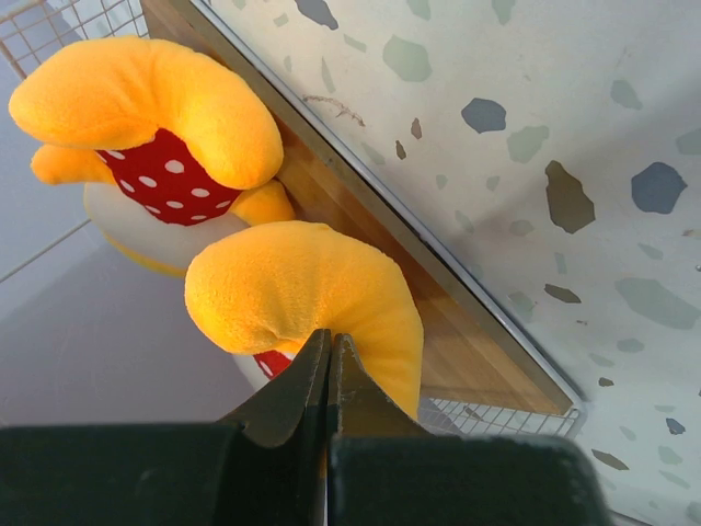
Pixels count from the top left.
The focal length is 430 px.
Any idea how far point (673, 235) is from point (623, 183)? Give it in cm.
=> 1.9 centimeters.
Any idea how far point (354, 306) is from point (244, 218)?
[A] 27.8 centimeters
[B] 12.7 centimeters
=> B
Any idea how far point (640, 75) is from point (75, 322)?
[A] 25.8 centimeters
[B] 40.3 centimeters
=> B
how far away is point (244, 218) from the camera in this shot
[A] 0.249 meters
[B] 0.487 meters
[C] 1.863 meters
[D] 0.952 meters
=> A
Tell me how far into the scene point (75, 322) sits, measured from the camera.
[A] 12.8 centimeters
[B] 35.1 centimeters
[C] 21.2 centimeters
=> B
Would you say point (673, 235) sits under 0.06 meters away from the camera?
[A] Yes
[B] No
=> B
